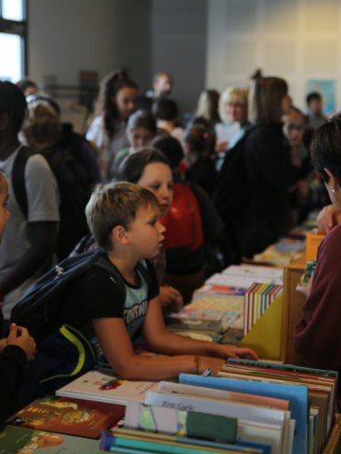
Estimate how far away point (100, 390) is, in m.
1.98
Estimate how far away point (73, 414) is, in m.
1.81
